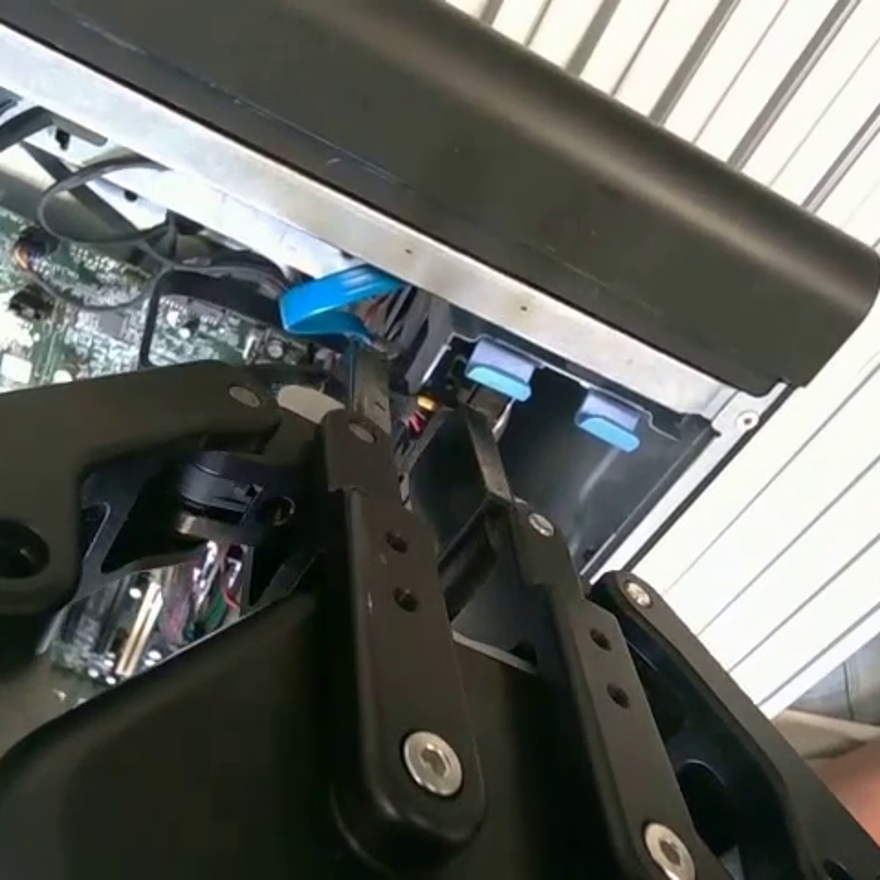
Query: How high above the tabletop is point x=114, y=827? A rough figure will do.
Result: 278 mm
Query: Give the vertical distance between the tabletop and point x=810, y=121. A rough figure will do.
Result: 0 mm
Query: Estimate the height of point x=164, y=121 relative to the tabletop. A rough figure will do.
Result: 156 mm
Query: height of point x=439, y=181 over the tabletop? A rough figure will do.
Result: 157 mm
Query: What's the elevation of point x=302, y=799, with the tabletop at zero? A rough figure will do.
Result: 270 mm
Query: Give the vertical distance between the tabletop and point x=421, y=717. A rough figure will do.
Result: 263 mm
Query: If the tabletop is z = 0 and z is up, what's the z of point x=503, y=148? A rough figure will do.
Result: 156 mm
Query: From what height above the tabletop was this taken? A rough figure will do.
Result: 308 mm
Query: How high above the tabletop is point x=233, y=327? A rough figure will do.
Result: 0 mm
